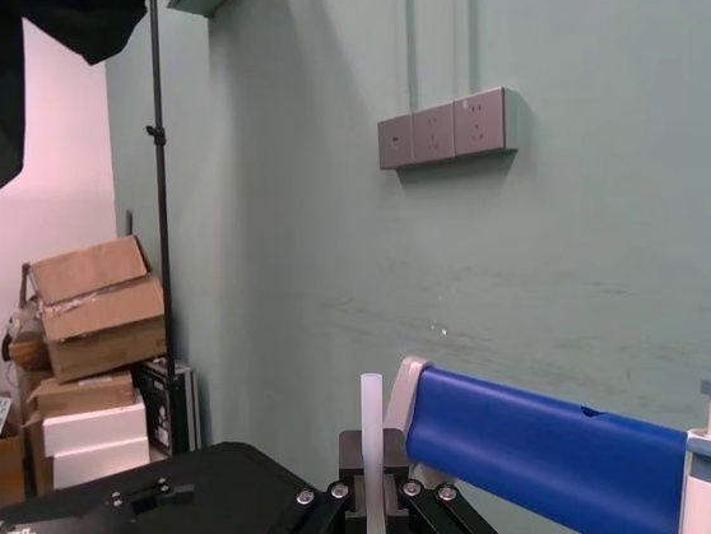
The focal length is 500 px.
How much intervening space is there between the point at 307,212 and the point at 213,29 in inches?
27.63

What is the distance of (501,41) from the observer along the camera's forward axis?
740mm

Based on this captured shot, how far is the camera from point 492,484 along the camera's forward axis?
0.33 metres

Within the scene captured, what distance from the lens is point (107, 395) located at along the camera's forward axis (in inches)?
63.83

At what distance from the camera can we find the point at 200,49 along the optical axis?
1.52m

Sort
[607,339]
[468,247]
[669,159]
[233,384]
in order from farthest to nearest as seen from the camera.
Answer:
[233,384] → [468,247] → [607,339] → [669,159]

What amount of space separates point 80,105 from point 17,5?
4.551 feet

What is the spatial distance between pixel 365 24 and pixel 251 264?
69.5 centimetres

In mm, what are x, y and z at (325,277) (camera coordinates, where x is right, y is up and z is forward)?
(-68, -23, 1122)

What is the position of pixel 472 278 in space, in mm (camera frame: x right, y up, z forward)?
(188, -19, 819)

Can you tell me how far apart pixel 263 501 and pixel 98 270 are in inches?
50.93

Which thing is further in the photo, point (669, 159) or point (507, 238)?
point (507, 238)

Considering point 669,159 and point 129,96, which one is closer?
point 669,159

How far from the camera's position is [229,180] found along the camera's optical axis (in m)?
1.44

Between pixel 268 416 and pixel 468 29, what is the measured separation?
3.521ft

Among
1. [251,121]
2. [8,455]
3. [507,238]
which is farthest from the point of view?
[8,455]

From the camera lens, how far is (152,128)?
3.540 ft

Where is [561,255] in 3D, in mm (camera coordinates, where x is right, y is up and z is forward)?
(283, 16, 699)

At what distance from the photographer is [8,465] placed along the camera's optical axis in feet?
6.21

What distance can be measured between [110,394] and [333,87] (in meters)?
1.25

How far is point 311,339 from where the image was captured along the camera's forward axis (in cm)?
118.9

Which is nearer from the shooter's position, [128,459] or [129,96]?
[128,459]

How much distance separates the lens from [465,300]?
831 mm
